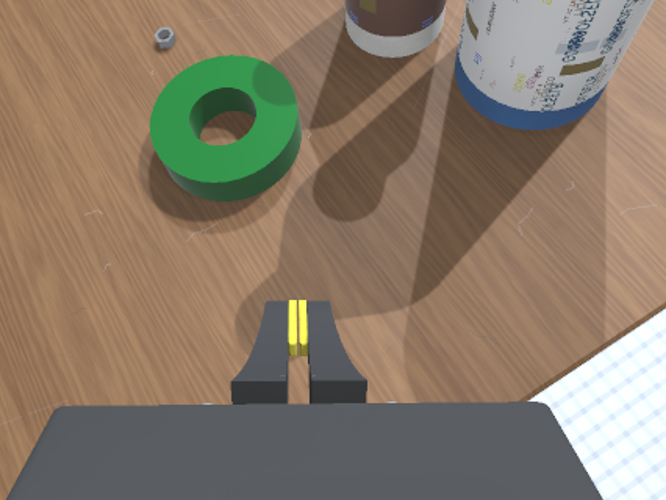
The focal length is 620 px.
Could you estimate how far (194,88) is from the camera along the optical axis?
0.957 ft

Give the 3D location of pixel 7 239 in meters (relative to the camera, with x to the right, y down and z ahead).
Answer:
(-0.158, -0.005, 0.288)

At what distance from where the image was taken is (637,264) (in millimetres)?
266

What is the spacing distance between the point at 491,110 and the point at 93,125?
0.646 feet

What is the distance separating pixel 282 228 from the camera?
11.10 inches

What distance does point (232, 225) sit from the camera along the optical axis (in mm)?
284

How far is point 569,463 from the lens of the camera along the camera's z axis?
0.330 feet

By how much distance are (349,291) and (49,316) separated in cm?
13.6

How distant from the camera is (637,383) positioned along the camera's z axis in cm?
110.8

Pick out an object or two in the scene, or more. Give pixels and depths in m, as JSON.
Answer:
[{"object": "nut", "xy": [164, 33], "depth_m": 0.327}]

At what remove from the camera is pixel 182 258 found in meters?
0.279

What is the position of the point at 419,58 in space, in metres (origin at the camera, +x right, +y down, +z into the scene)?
(0.043, -0.095, 0.313)

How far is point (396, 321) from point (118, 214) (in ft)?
0.460

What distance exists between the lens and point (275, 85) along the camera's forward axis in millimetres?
289
